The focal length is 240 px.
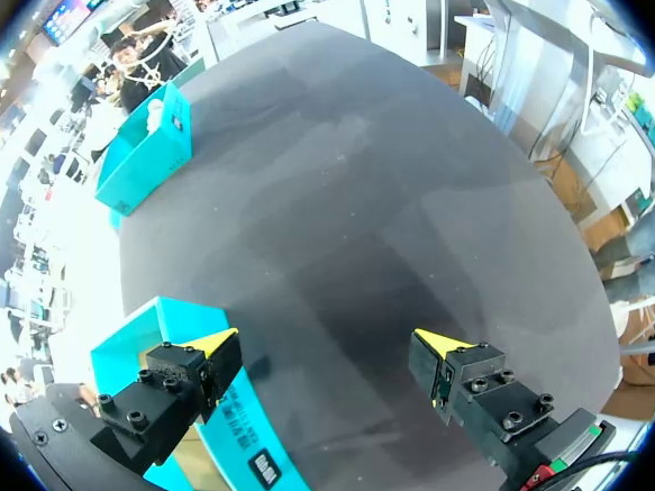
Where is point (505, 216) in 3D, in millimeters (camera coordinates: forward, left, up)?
(310, -292, 47)

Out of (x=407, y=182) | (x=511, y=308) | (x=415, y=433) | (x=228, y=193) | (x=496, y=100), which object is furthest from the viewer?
(x=496, y=100)

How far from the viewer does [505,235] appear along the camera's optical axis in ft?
0.989

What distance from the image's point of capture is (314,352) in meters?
0.313

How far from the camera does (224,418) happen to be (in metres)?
0.214

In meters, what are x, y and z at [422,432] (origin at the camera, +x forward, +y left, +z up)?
(0.239, -0.135, -0.264)

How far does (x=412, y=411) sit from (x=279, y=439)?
0.677 ft

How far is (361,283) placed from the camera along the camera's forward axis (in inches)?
13.01

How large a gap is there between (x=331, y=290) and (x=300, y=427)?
0.721 feet

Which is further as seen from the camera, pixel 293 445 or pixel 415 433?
pixel 293 445

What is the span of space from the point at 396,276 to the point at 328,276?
0.318ft

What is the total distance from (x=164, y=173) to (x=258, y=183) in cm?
31.9

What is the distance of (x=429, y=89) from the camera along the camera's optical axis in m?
0.429

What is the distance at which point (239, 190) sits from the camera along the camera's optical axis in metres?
0.436

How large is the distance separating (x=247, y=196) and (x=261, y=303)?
20.5 centimetres

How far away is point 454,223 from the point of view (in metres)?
0.327

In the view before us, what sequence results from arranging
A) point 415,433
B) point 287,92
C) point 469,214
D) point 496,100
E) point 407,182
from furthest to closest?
point 496,100, point 287,92, point 407,182, point 469,214, point 415,433

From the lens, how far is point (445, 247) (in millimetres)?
320

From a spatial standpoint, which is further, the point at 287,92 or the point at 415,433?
the point at 287,92

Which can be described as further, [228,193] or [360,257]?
[228,193]

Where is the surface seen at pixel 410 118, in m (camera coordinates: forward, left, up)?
(0.410, -0.168, 0.255)

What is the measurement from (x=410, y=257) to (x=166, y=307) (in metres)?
0.335

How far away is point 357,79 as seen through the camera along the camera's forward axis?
1.592 feet
